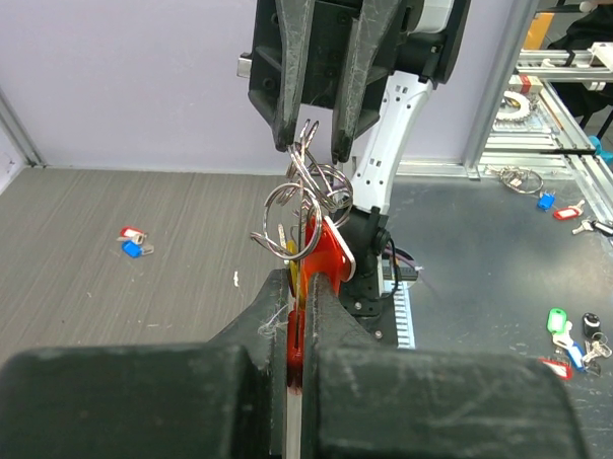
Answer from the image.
What's the z-distance of point (185, 195) from the camera?
Options: 152.7 cm | 82.6 cm
Answer: 82.6 cm
Depth of point (405, 192) from the viewer?
Options: 81.7 cm | 153.0 cm
Answer: 81.7 cm
I need to know: is point (580, 111) over 200 cm from the camera?
Options: Yes | No
Answer: No
What distance is point (391, 147) from the camera at?
Options: 54.0 cm | 25.2 cm
Answer: 54.0 cm
Between point (83, 55) and point (14, 69), what's the distance?
Options: 16.0 cm | 34.7 cm
Answer: 16.0 cm
